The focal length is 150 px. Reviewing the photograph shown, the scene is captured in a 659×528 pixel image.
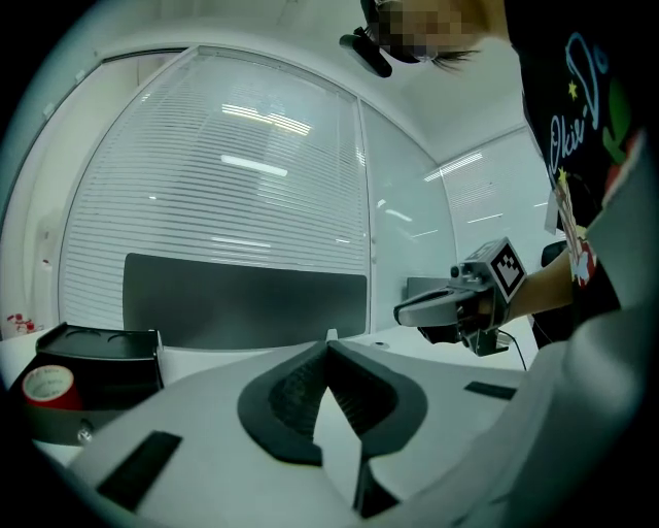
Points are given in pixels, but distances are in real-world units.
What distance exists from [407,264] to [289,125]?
0.918 m

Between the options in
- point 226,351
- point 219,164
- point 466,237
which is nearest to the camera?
point 226,351

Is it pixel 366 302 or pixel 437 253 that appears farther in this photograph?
pixel 437 253

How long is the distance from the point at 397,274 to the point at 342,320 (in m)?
0.411

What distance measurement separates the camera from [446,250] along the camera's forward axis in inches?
45.86

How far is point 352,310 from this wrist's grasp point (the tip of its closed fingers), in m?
0.479

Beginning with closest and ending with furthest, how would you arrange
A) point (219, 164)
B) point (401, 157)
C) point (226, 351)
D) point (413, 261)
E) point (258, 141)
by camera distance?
point (226, 351), point (219, 164), point (258, 141), point (413, 261), point (401, 157)

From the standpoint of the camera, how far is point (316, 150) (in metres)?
0.610

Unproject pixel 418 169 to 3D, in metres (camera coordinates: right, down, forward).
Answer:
(0.782, -0.778, 1.115)

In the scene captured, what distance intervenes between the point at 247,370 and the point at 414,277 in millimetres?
883

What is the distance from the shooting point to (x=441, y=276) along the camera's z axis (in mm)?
1044

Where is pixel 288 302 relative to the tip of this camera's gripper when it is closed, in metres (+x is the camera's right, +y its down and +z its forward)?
(-0.124, 0.074, 0.337)

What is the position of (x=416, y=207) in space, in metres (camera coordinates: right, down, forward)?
(0.619, -0.364, 0.968)

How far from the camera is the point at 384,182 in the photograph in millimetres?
815

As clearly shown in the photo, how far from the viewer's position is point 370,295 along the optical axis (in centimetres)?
64.2

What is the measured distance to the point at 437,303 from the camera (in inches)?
6.47

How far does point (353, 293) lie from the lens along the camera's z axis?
570 millimetres

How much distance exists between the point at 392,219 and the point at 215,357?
0.938 m

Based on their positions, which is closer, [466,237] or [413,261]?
[413,261]

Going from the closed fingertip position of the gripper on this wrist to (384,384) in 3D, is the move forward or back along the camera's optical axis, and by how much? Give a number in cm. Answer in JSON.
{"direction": "back", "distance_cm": 5.8}

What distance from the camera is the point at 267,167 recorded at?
492 mm

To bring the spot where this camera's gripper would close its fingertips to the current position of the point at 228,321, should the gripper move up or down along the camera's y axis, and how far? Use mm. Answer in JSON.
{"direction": "down", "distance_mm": 110}

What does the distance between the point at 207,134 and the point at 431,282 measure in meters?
1.349

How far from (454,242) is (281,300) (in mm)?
1698

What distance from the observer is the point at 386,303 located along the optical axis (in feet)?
2.278

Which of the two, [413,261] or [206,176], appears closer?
[206,176]

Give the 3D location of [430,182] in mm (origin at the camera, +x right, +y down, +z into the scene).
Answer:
(971, -733, 1214)
